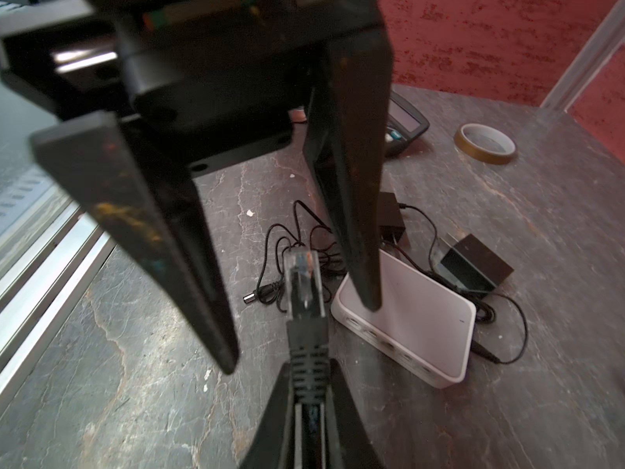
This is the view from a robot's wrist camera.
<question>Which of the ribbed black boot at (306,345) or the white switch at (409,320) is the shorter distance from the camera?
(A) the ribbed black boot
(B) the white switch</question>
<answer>(A) the ribbed black boot</answer>
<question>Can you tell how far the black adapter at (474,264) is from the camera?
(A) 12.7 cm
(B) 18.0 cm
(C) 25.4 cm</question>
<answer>(C) 25.4 cm</answer>
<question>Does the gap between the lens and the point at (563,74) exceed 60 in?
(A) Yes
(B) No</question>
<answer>(B) No</answer>
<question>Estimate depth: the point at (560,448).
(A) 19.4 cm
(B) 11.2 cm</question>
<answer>(A) 19.4 cm</answer>
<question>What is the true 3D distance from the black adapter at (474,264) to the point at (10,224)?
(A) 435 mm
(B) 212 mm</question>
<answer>(A) 435 mm</answer>
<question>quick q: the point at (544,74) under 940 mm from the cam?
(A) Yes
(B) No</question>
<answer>(A) Yes</answer>
